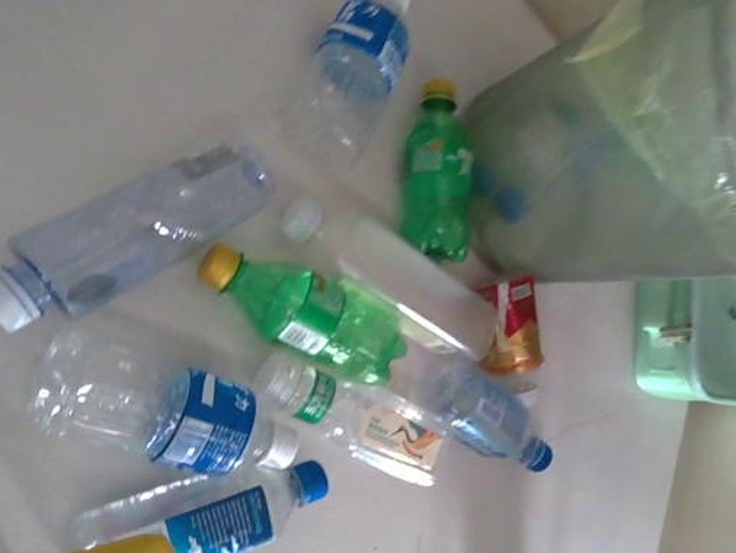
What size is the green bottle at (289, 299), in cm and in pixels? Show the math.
True size ≈ 16.0 cm
Opposite edges: (206, 256), (398, 356)
Apparent size = √((398 − 206)² + (356 − 256)²) = 216 px
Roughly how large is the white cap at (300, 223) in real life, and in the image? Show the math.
True size ≈ 3.2 cm
Opposite edges: (291, 237), (315, 201)
Apparent size = √((315 − 291)² + (237 − 201)²) = 43 px
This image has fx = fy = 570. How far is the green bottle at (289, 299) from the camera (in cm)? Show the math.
Distance = focal length × true size / apparent size = 570 × 16.0 / 216 = 42.2 cm
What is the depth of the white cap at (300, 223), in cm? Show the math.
Distance = focal length × true size / apparent size = 570 × 3.2 / 43 = 42.4 cm
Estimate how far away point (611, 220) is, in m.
0.448
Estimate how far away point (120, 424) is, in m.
0.372
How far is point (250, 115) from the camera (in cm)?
43.1
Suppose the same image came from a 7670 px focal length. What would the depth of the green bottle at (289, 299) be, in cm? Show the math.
Distance = focal length × true size / apparent size = 7670 × 16.0 / 216 = 568.1 cm
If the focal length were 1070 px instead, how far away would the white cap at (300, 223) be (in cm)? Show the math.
Distance = focal length × true size / apparent size = 1070 × 3.2 / 43 = 79.6 cm
